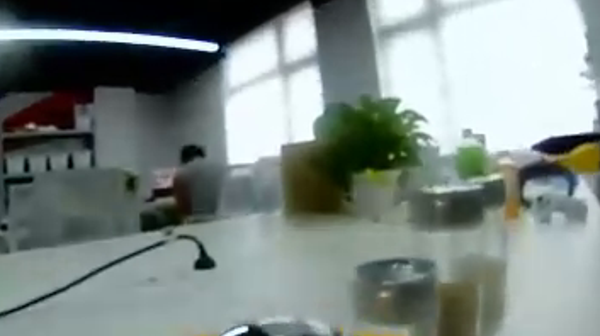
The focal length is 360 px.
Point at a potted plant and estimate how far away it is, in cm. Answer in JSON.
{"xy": [371, 138], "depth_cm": 102.1}
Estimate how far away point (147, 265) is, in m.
0.600
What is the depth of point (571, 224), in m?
0.513
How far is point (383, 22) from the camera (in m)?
2.754
